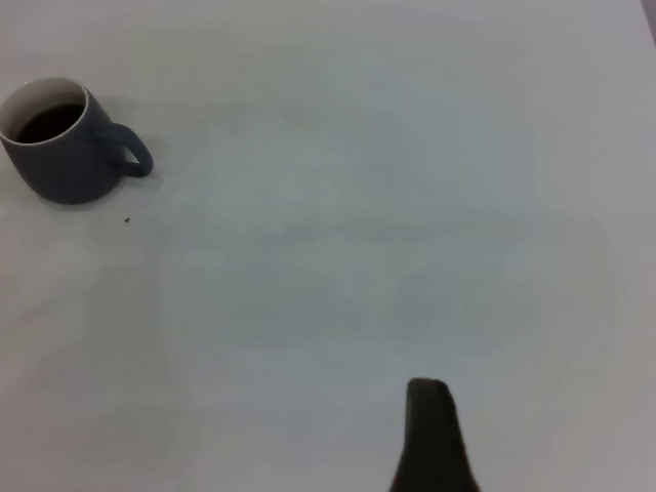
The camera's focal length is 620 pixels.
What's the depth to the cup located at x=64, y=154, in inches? 21.1 in.
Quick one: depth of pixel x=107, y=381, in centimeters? Maybe 50.5 cm.
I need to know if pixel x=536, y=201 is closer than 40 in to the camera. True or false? true
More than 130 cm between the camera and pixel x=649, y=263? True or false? false
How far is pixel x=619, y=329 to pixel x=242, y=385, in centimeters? 30.8 cm or so.
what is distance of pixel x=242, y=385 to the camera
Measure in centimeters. The camera is 49.8 cm from pixel x=242, y=385.
